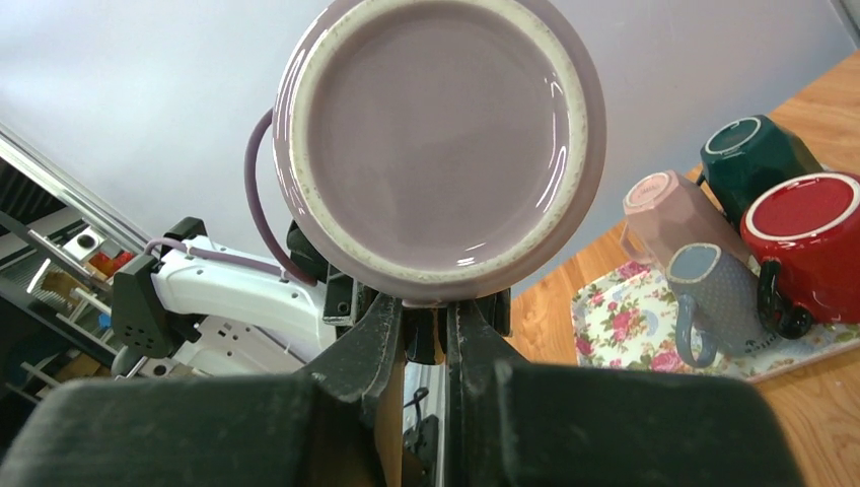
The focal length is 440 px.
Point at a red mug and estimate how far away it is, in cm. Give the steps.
Pixel: (801, 218)
Edges: (800, 177), (800, 337)
Span in pixels = 337 - 177 = 160 px
True span ≈ 12.5 cm
Depth = focal length * true span / span in pixels = 440 * 12.5 / 160 = 34.4 cm
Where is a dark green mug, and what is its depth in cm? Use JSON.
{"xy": [754, 152], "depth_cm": 37.3}
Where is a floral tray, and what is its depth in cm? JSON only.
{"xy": [625, 308], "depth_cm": 50.9}
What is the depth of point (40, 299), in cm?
400.2
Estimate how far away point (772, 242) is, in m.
0.319
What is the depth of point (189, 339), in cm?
44.1
